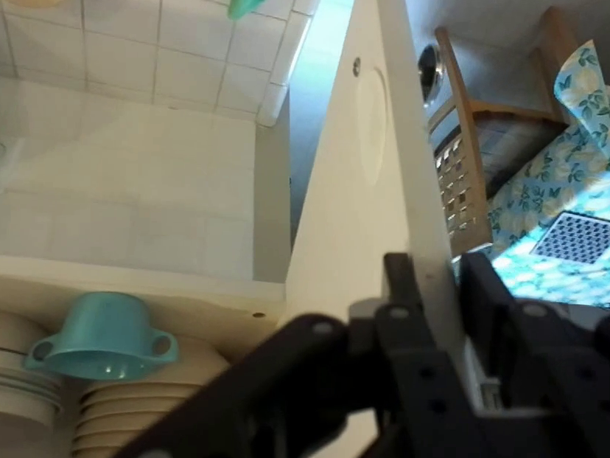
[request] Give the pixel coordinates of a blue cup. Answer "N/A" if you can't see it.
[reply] (106, 335)
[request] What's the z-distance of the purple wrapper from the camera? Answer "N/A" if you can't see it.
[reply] N/A
